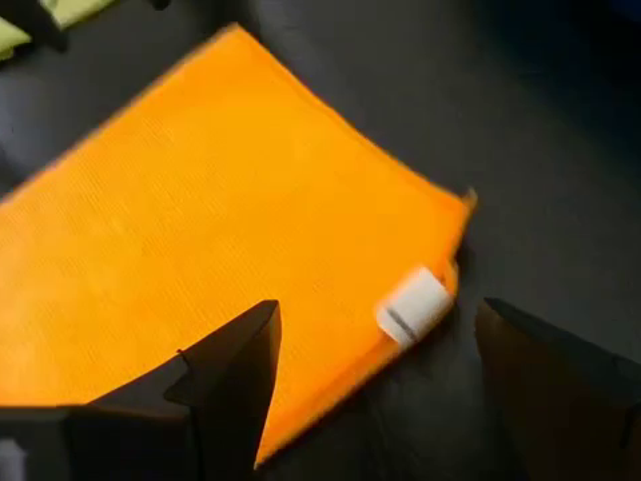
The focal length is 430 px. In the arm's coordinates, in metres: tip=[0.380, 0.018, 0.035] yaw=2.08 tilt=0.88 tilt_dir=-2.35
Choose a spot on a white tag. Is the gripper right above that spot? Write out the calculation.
White tag: at (414, 306)
Spot straight below the gripper: (394, 340)
Error right in the picture ≈ 0.007 m
Error up in the picture ≈ 0.009 m
Picture right, in the arm's axes = (cos(yaw), sin(yaw)) = (cos(2.08), sin(2.08)) = (-0.487, 0.873)
Picture up, in the arm's axes = (-sin(yaw), cos(yaw)) = (-0.873, -0.487)
Move = error right × picture right + error up × picture up = 0.007 × (-0.487, 0.873) + 0.009 × (-0.873, -0.487) = (-0.011, 0.002) m
New position = tip + move = (0.380, 0.018) + (-0.011, 0.002) = (0.369, 0.020) m
Length of the move = √((-0.011)² + 0.002²) = 0.011 m
Lined up (within 0.02 m)? 0.011 < 0.02, so yes
